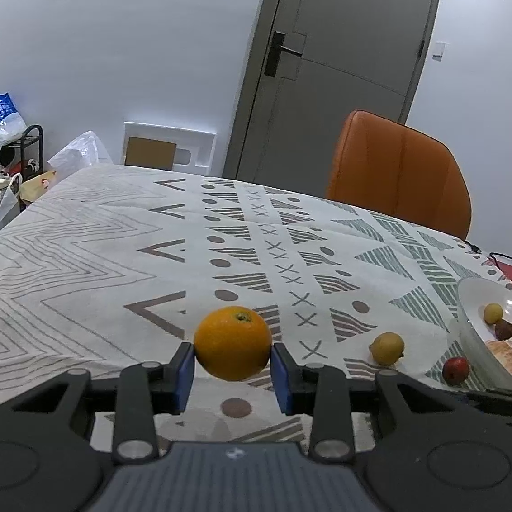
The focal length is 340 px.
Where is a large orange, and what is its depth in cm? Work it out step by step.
Location: (233, 341)
Edge pixels: (221, 308), (244, 378)
Apparent size = √((244 - 221)² + (378 - 308)²) = 74 px
True size ≈ 3.3 cm
Depth = focal length × true size / apparent size = 340 × 3.3 / 74 = 15.2 cm
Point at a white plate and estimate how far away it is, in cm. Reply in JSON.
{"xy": [477, 294], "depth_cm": 31.9}
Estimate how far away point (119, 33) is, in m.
1.229
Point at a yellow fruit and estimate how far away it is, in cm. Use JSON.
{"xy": [386, 349], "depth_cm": 23.1}
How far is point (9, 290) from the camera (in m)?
0.212
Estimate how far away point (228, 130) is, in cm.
155.7
